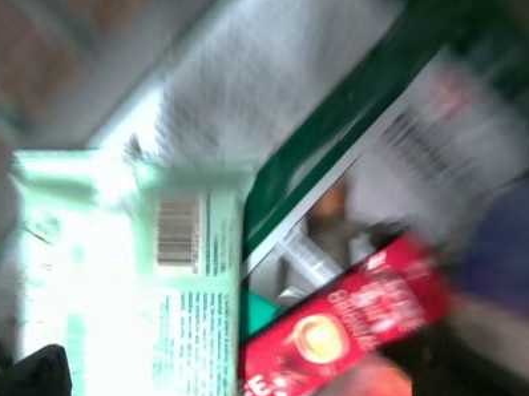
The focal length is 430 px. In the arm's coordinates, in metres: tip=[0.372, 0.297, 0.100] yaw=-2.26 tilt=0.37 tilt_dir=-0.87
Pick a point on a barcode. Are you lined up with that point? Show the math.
Barcode: at (177, 229)
Going straight down, the gripper lands at: (226, 289)
Gap right in the picture ≈ -0.018 m
Gap up in the picture ≈ 0.022 m
Picture right, in the arm's axes = (cos(yaw), sin(yaw)) = (cos(-2.26), sin(-2.26)) = (-0.636, -0.772)
Picture up, in the arm's axes = (-sin(yaw), cos(yaw)) = (0.772, -0.636)
Move = gap right × picture right + gap up × picture up = -0.018 × (-0.636, -0.772) + 0.022 × (0.772, -0.636) = (0.028, 0.000) m
Goal = tip + move = (0.372, 0.297) + (0.028, 0.000) = (0.400, 0.297) m
Length of the move = √(0.028² + 0.000²) = 0.028 m
Lined up (within 0.02 m)? 0.028 ≥ 0.02, so no
